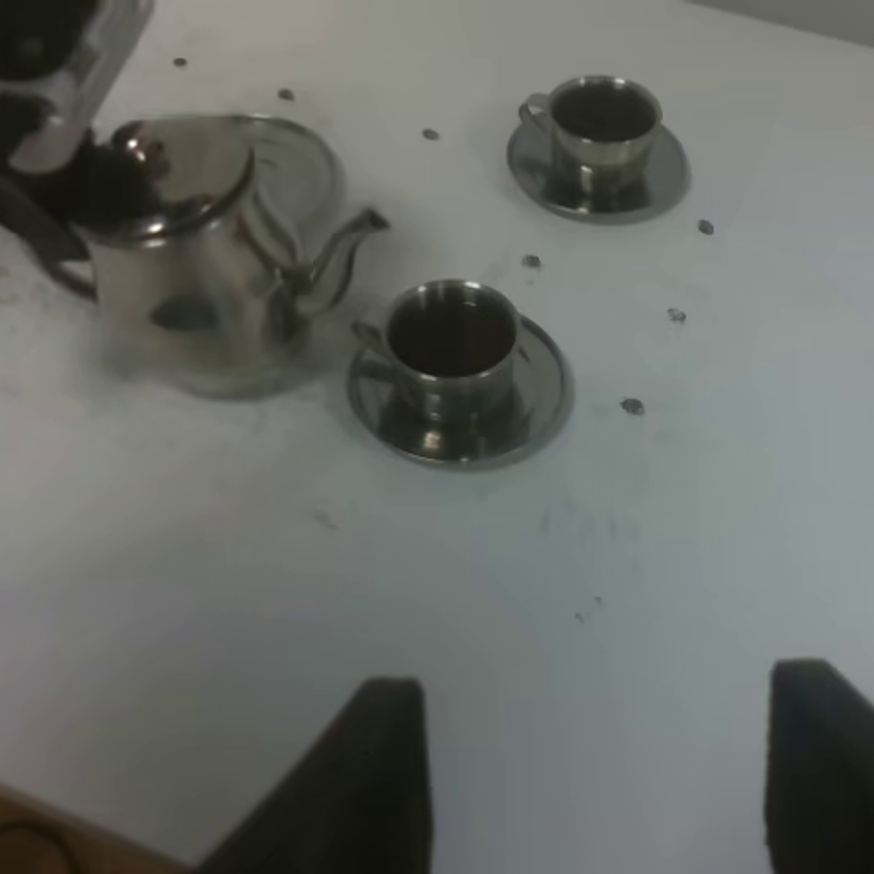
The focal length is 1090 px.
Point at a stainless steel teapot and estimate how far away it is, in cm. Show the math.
Position in the image: (212, 283)
Edges: (91, 171), (310, 321)
Span in the image = √((310 - 91)² + (321 - 171)²) = 265 px
Real span ≈ 10.7 cm
Depth = focal length · real span / span in the image = 1090 · 10.7 / 265 = 44.0 cm
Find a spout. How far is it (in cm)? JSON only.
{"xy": [325, 283], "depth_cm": 49.0}
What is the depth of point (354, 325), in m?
0.469
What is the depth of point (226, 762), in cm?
36.9
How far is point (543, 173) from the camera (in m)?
0.570
